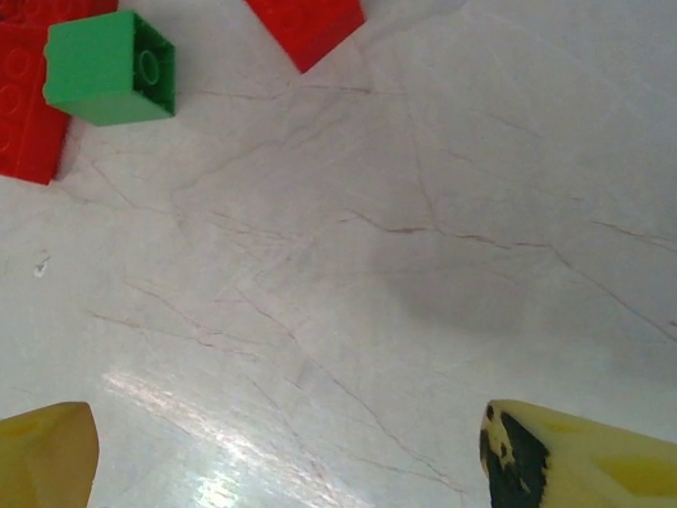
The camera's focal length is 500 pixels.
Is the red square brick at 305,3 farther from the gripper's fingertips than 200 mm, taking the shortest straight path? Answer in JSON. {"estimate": false}
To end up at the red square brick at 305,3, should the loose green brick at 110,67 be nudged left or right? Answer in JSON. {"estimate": "right"}
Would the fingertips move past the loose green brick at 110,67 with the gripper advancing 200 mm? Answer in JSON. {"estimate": true}
